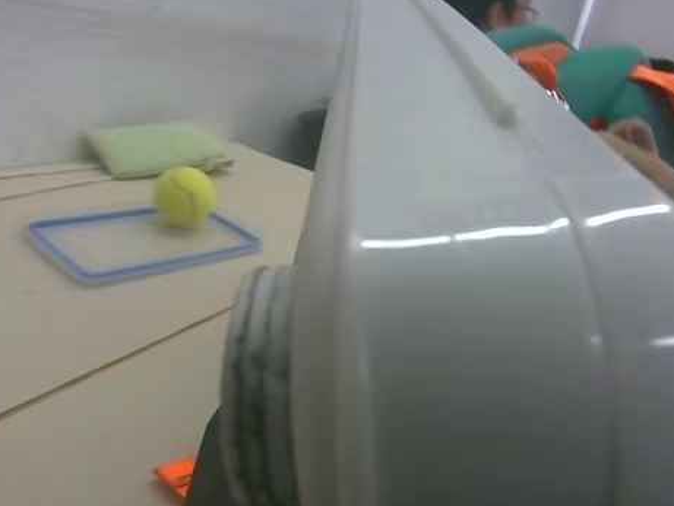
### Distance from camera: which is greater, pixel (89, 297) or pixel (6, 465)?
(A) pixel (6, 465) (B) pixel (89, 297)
B

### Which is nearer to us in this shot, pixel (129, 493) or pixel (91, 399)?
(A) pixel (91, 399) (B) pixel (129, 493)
B

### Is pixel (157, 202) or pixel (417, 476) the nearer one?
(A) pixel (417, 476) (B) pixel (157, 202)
A

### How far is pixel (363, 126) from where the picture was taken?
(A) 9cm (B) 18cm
A

